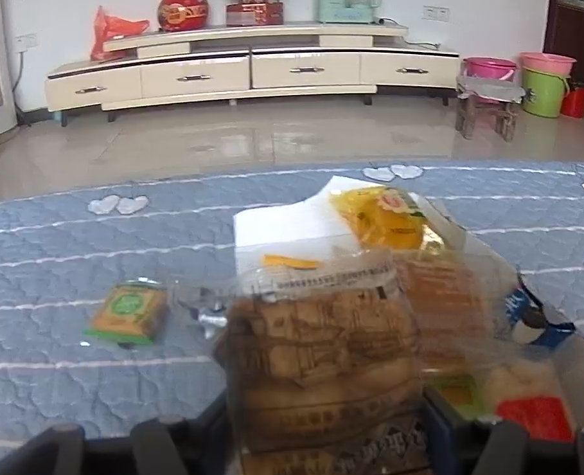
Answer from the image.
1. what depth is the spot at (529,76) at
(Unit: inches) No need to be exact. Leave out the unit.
99
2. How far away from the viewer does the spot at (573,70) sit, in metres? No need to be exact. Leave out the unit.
2.65
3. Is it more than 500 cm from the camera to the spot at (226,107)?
Nope
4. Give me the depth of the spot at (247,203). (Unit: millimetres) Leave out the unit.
445
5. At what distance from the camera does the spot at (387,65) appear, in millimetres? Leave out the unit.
2401
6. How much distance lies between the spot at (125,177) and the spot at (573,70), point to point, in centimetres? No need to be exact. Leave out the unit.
276
